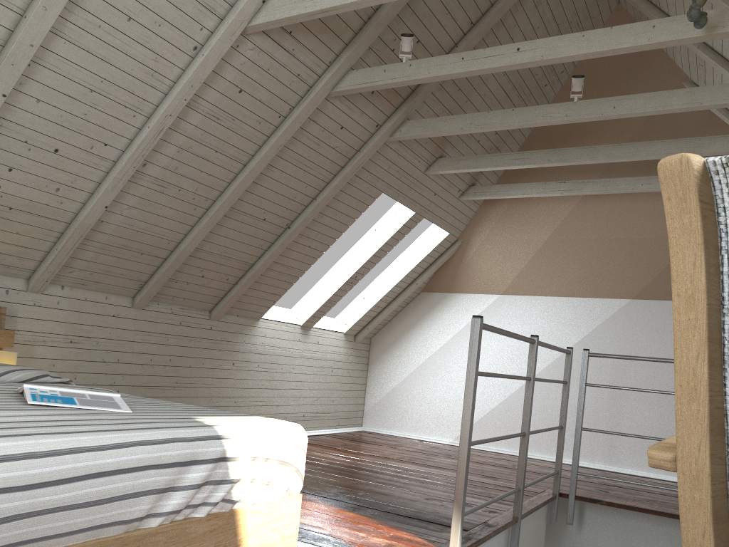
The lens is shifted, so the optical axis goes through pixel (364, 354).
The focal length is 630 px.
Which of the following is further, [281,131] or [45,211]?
[281,131]

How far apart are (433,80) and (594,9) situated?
1588 mm

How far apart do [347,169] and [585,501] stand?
2275 millimetres

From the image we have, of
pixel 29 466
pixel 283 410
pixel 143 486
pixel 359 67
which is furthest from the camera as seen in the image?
pixel 283 410

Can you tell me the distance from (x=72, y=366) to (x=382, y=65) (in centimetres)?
209

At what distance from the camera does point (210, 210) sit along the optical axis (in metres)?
3.19

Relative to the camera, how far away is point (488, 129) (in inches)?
126

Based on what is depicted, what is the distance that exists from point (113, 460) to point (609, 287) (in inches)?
171

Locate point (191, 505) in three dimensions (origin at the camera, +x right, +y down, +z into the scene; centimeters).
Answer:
(-35, 31, 128)

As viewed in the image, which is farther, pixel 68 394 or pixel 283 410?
pixel 283 410

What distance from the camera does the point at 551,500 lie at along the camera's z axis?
3.38 metres

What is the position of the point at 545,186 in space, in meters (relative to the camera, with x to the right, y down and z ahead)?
(1.23, -1.14, 4.23)

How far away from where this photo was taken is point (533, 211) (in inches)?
184

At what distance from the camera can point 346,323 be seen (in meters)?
5.35

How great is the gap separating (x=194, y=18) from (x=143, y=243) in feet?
3.82

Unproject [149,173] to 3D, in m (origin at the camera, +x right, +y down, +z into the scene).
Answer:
(-0.96, -0.81, 2.80)

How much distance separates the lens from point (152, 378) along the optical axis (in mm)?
3596

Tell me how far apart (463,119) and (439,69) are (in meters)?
0.62

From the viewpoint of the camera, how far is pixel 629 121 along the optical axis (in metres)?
4.04

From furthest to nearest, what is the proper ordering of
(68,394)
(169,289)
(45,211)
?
(169,289) → (45,211) → (68,394)

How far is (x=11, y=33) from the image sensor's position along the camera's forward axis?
2027 mm

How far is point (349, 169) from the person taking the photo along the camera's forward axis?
138 inches

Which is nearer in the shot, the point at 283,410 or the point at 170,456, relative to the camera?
the point at 170,456
